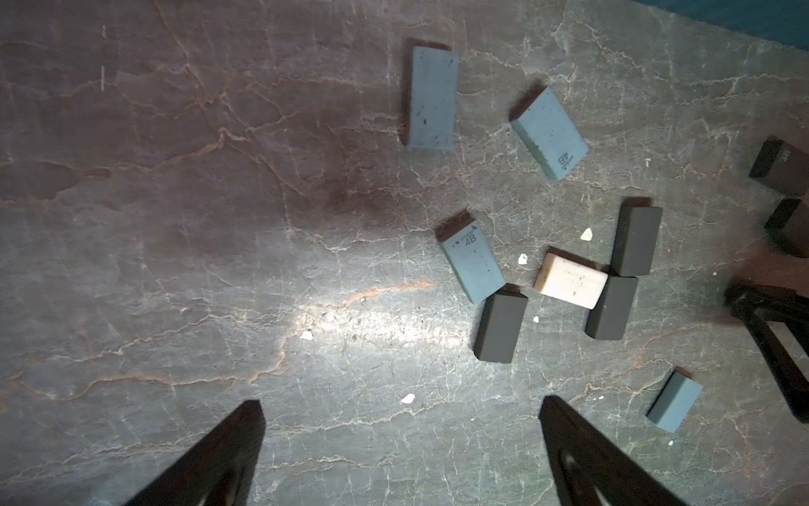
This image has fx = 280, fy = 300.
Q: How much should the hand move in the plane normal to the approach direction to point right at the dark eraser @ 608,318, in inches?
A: It's 5.7 inches right and 1.6 inches down in the gripper's frame.
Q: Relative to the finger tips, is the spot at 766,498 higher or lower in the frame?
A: The spot at 766,498 is lower in the frame.
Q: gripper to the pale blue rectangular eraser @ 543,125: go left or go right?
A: right
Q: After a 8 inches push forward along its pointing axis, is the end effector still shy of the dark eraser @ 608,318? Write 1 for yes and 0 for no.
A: 0
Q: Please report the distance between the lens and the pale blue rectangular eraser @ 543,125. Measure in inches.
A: 6.3 inches.
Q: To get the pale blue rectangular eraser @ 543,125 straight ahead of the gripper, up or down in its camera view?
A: Move up in the image.
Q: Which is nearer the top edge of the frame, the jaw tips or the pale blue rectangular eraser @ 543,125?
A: The pale blue rectangular eraser @ 543,125 is closer to the top edge than the jaw tips.
